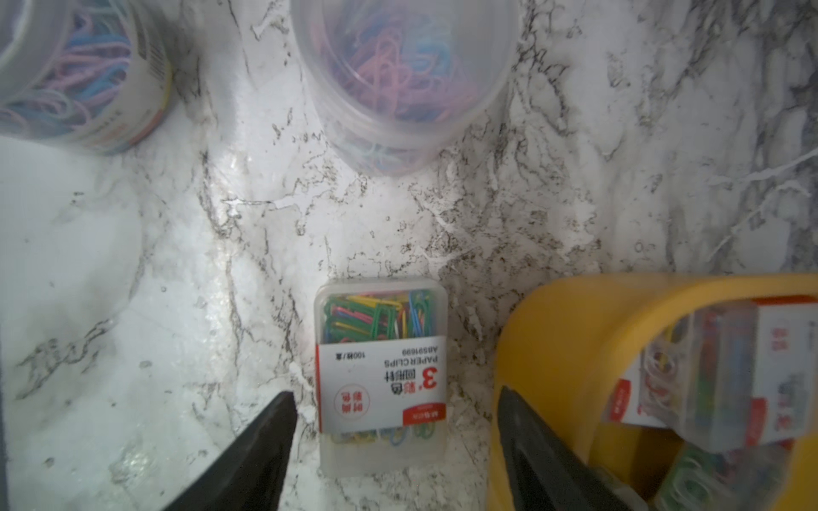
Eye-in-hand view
[request] Looking at the picture, what's the actual width of the white label at pixel 381,380? Measure in millimeters. Leave out the unit.
[reply] 32
[request] The white label at pixel 381,380, length end to end? Measure in millimeters. Leave out the unit.
[reply] 48
